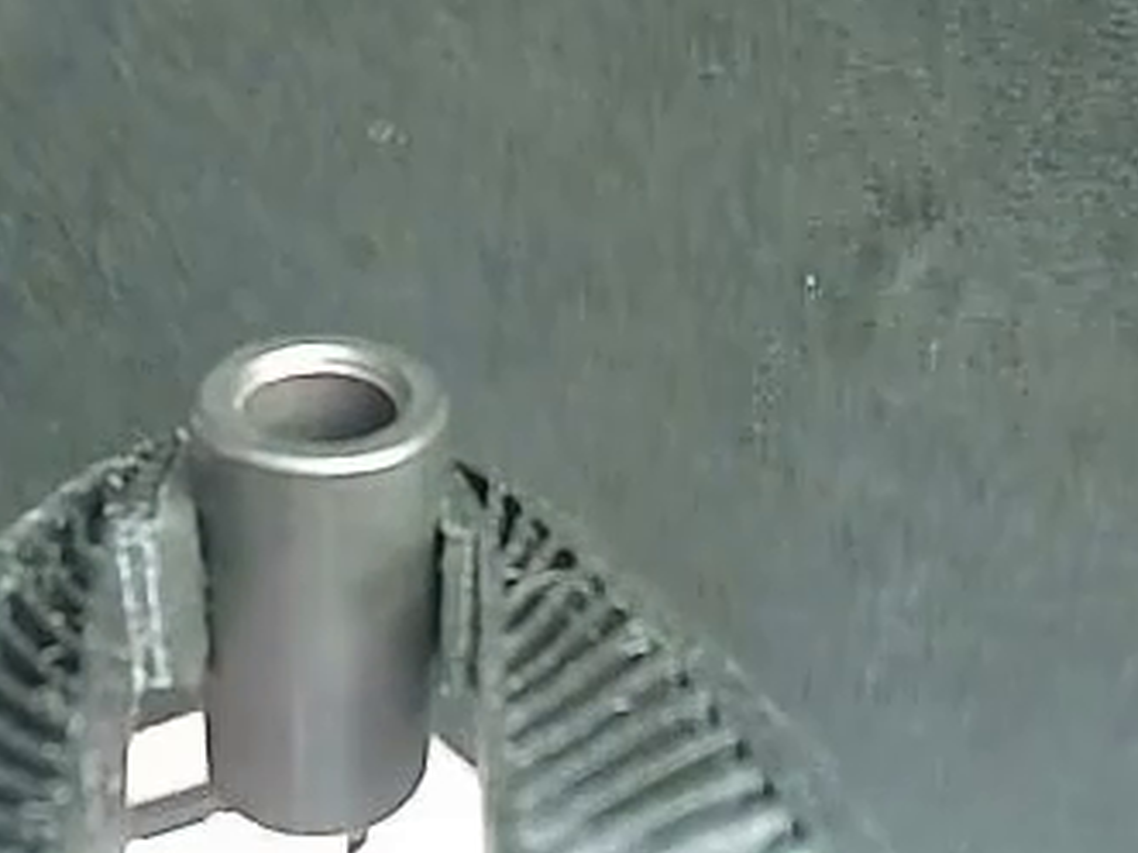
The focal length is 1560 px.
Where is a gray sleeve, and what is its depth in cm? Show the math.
Pixel: (307, 634)
Endpoints: (311, 343), (338, 834)
Size in the image = sqrt((338 - 311)**2 + (834 - 343)**2) = 492 px
Real size ~ 4.2 cm
Depth = focal length * real size / size in the image = 1560 * 4.2 / 492 = 13.3 cm
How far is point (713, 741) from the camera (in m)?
0.10
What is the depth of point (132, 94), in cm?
23.6
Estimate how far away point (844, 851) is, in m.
0.09
